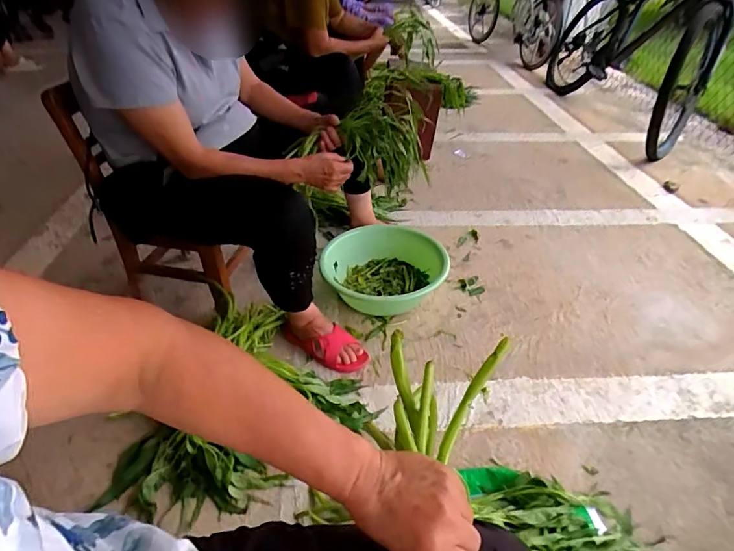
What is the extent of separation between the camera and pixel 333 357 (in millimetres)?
1084

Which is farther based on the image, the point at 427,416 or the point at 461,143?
the point at 461,143

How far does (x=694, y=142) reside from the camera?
226.2 centimetres

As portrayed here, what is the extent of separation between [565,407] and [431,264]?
0.527 metres

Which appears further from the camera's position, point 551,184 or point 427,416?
point 551,184

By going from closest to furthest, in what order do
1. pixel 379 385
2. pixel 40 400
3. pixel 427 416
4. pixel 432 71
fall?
pixel 40 400
pixel 427 416
pixel 379 385
pixel 432 71

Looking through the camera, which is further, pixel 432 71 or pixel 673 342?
pixel 432 71

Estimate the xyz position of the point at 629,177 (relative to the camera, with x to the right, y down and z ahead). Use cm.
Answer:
(115.7, -43.0, 195.4)

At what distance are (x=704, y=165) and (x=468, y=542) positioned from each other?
7.864 ft

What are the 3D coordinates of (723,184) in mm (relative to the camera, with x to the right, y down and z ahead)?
(1511, -384, 1882)

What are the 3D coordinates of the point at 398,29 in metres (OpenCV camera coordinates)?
(0.122, -0.959, 1.732)

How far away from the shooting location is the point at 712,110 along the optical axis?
7.266 ft

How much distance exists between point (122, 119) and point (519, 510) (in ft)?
3.462

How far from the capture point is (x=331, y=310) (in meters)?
1.255

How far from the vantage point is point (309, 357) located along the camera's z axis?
109.8 centimetres

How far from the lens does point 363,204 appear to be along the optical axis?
4.581ft

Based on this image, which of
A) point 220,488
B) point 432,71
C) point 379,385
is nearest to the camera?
point 220,488

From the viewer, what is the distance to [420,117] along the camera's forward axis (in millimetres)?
1004

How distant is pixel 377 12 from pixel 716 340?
2.203 meters

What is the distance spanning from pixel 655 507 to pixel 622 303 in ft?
1.951

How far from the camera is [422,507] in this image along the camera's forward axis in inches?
13.34

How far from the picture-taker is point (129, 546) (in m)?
0.371

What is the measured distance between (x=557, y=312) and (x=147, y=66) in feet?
3.748
